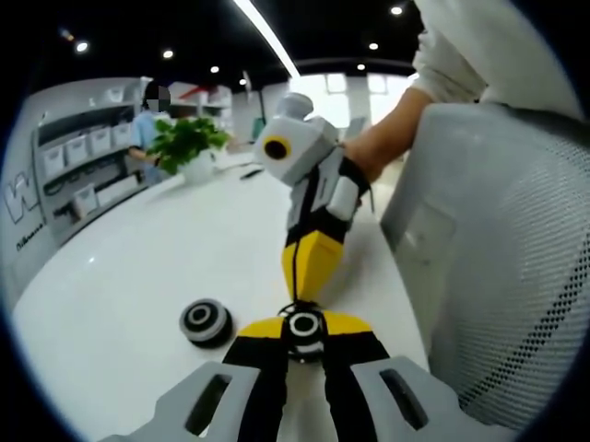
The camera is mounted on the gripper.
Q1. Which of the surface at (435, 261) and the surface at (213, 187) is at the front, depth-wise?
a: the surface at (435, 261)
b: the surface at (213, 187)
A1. a

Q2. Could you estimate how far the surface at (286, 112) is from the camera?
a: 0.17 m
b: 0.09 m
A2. a

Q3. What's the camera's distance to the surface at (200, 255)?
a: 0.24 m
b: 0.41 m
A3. a

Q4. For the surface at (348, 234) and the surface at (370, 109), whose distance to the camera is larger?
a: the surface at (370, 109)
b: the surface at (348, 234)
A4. a

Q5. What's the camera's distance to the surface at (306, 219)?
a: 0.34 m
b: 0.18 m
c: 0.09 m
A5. b

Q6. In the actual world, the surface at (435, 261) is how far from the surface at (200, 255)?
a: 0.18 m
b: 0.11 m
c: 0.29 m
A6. c

